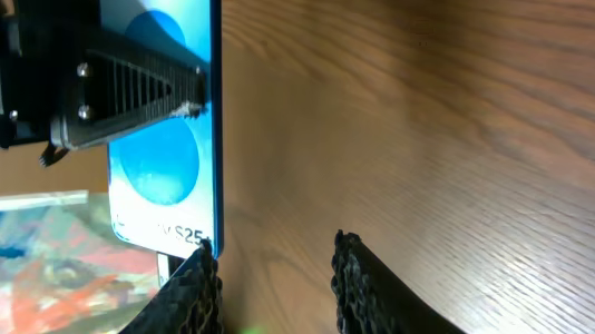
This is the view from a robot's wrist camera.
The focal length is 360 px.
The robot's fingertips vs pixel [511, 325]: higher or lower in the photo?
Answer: higher
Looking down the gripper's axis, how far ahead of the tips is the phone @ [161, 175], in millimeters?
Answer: 97 mm
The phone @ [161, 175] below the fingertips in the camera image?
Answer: no
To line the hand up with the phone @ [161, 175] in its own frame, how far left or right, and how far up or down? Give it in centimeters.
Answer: 5.6 cm left / 2.6 cm down
